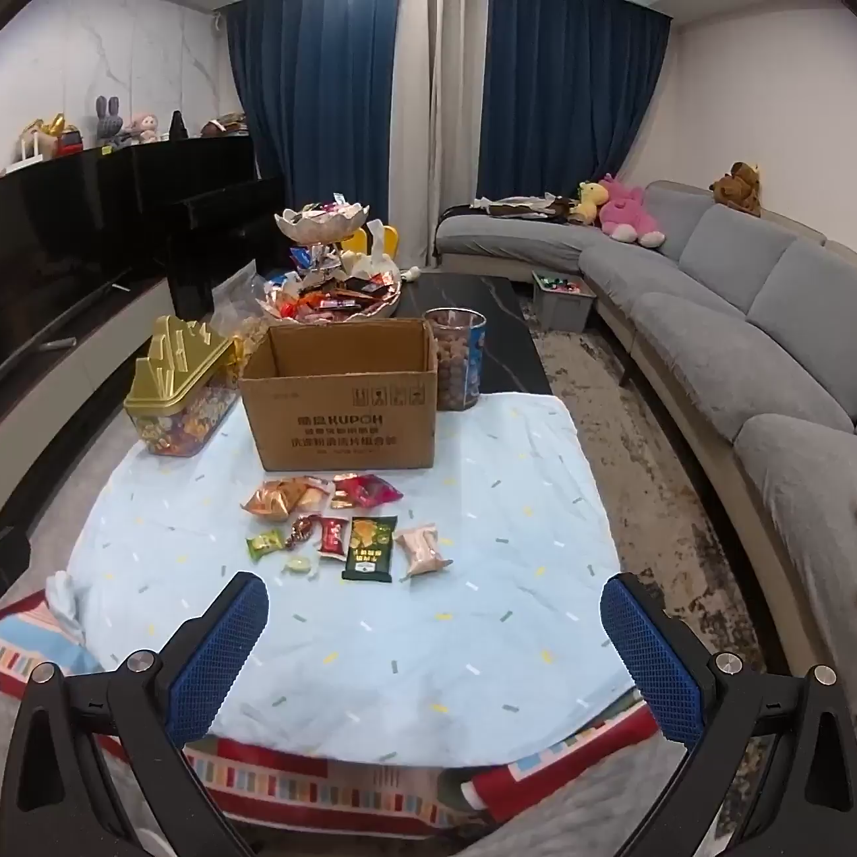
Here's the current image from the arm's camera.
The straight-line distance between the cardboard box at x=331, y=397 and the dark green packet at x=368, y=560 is 18.6 cm.
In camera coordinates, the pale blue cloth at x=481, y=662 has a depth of 34.4 cm.
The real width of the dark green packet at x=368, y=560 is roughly 4.6 cm.
